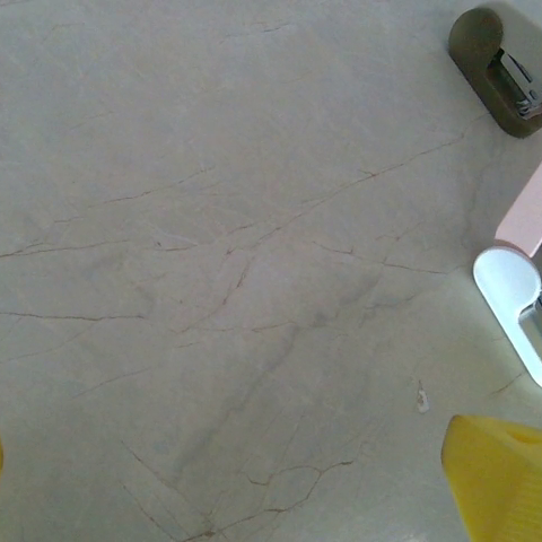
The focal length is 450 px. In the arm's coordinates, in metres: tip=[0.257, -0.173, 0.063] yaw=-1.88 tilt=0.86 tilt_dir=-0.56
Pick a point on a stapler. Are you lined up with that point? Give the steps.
Stapler: pixel (524, 273)
Spot straight below the gripper: (177, 441)
Gap right in the image ≈ 0.124 m
Gap up in the image ≈ 0.058 m
Image right, in the arm's axes = (cos(yaw), sin(yaw)) = (cos(-1.88), sin(-1.88)) = (-0.304, -0.953)
Image up, in the arm's axes = (-sin(yaw), cos(yaw)) = (0.953, -0.304)
Move = gap right × image right + gap up × image up = 0.124 × (-0.304, -0.953) + 0.058 × (0.953, -0.304) = (0.018, -0.136) m
New position = tip + move = (0.257, -0.173) + (0.018, -0.136) = (0.275, -0.309) m
Distance to move = √(0.018² + (-0.136)²) = 0.137 m
Lined up (within 0.02 m)? 0.137 ≥ 0.02, so no
